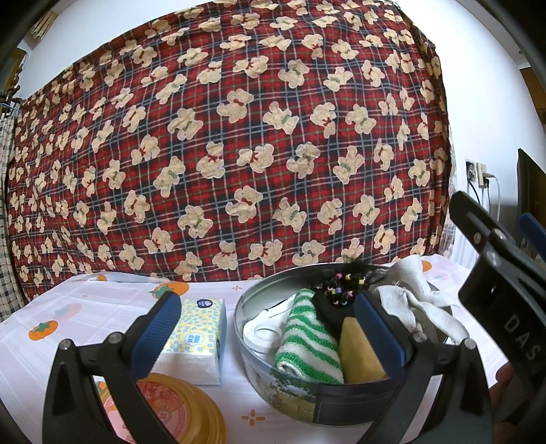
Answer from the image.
The estimated distance from the red plaid bear blanket seen at (x=239, y=137) to the yellow sponge seen at (x=358, y=352) is 40.4 centimeters.
The estimated distance from the round metal tin seen at (x=273, y=386) to the green-and-white striped towel seen at (x=307, y=345) is 4.8 centimeters.
The estimated distance from the white cloth seen at (x=416, y=301) to the surface at (x=330, y=316) is 10.0 centimeters.
The estimated distance from the surface at (x=325, y=199) to the surface at (x=344, y=88) is 26.5 centimeters.
